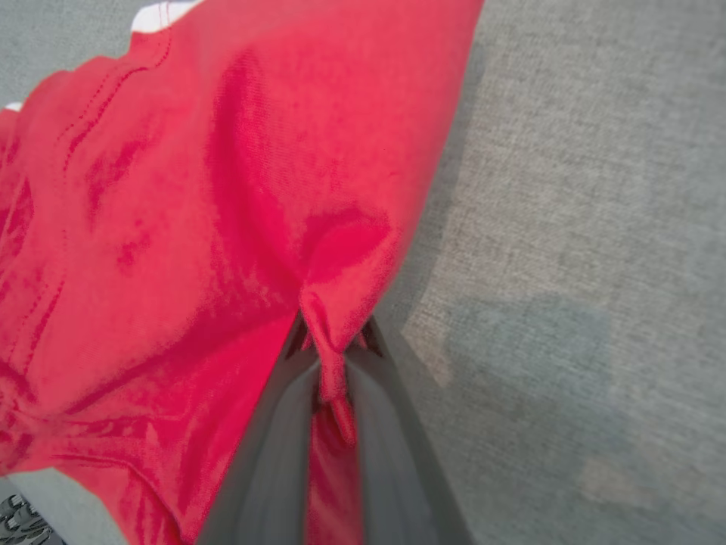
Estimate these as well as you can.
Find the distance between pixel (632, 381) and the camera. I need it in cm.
9.9
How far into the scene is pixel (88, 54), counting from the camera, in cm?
16.4
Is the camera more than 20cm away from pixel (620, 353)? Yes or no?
No
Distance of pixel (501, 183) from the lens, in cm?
11.1
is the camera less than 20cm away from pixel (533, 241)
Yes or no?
Yes
